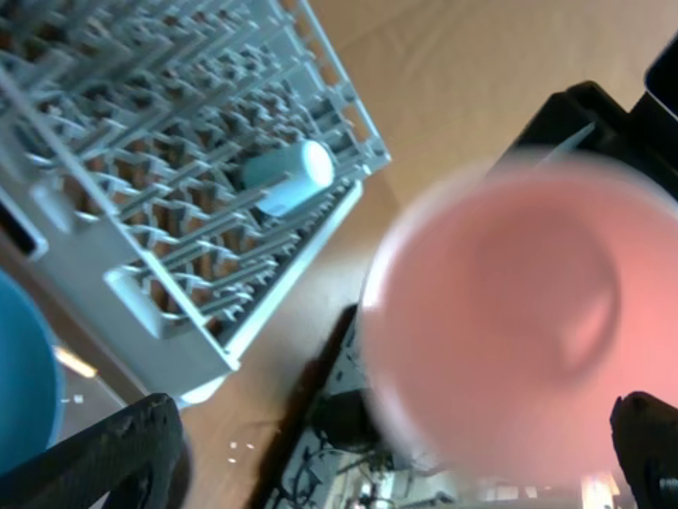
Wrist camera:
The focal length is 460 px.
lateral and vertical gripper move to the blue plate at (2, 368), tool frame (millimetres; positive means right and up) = [-245, -114]
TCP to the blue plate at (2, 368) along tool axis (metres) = 0.15
